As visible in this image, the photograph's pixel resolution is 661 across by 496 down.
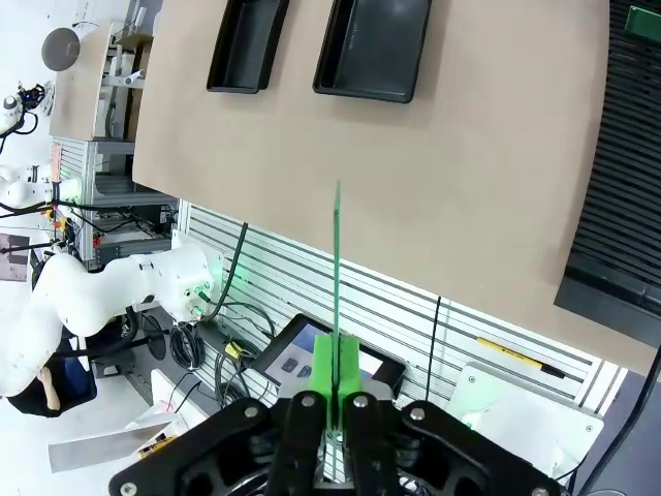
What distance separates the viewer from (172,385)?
41.72 inches

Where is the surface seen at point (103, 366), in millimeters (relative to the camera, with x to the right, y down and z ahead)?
(-2242, 1072, 3063)

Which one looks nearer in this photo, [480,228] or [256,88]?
[480,228]

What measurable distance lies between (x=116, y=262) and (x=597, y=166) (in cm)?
87.3

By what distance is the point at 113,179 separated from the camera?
81.48 inches

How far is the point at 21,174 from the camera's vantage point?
178.7cm

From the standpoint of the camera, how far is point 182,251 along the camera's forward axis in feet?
2.82

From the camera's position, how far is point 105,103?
6.579ft

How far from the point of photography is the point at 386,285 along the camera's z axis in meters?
0.60

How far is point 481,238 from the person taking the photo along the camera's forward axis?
37.7 centimetres

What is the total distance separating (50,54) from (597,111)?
2.23 m

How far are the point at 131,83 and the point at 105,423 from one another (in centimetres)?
280.1

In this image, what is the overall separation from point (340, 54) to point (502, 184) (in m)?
0.27

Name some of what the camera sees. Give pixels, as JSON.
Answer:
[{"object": "board", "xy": [337, 269]}]

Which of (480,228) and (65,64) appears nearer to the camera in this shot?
(480,228)

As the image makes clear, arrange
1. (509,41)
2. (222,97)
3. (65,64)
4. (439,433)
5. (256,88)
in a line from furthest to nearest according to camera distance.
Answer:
(65,64)
(222,97)
(256,88)
(509,41)
(439,433)

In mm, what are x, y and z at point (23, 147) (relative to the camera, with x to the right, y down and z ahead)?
(-2500, -899, 2150)

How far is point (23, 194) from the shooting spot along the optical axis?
1275 millimetres
